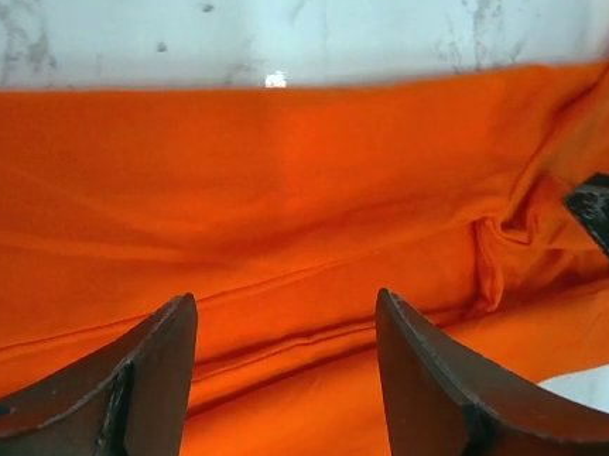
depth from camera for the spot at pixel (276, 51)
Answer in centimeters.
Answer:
21.6 cm.
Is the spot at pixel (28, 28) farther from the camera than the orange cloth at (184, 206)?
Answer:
Nope.
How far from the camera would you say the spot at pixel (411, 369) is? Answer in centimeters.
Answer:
10.3 cm.
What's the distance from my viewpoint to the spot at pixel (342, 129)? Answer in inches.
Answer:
9.4 in.
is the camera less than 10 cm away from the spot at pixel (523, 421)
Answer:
Yep.
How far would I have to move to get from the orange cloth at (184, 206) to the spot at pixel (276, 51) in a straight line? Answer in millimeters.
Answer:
71 mm.
